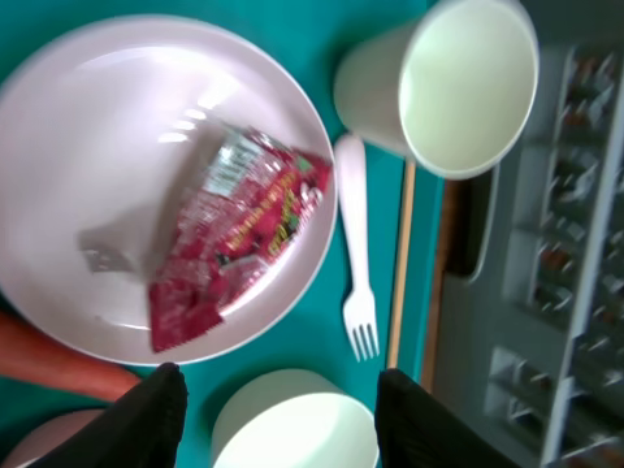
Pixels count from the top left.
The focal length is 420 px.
depth at point (261, 276) = 0.25 m
camera-to-point (391, 109) distance = 0.19 m
distance point (276, 336) to point (328, 216) = 0.09 m
larger camera distance point (377, 228) or point (328, 216) = Point (377, 228)
point (276, 336) depth estimate = 0.29 m
point (570, 375) depth = 0.26 m
point (329, 138) depth (from camera) = 0.26 m
